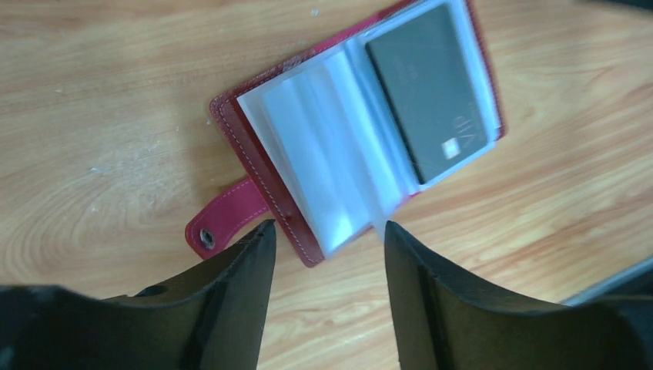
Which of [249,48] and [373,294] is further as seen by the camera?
[373,294]

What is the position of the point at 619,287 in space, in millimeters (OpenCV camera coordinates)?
(269, 92, 308)

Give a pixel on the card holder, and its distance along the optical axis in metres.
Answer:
(308, 153), 0.169 metres

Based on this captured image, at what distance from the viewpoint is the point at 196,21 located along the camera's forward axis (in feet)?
0.494

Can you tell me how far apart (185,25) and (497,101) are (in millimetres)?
189

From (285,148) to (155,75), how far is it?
0.218 ft

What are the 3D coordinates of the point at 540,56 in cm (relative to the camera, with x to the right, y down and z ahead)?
(14.1, -8.9, 22.3)

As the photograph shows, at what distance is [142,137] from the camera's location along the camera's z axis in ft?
0.501

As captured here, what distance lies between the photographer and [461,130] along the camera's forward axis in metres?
0.195

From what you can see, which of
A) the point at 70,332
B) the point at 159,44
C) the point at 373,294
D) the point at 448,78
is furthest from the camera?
the point at 373,294

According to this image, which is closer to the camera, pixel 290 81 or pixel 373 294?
pixel 290 81

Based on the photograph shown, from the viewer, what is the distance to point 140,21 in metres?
0.143

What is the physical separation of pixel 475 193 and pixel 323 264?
0.377 ft

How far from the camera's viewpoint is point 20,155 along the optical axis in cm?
13.9

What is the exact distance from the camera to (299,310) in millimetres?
200

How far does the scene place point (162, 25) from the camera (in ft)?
0.480

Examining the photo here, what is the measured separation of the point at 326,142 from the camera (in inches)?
6.79

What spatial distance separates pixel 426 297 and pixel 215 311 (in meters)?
0.051
